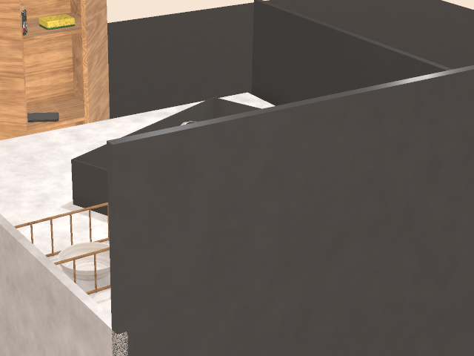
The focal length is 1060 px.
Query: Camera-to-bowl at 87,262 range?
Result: 2.34 m
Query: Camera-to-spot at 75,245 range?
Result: 2.34 m
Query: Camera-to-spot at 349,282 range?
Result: 2.12 m
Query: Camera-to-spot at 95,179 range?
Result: 2.57 m
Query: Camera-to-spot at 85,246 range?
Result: 2.35 m
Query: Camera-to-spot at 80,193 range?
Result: 2.61 m
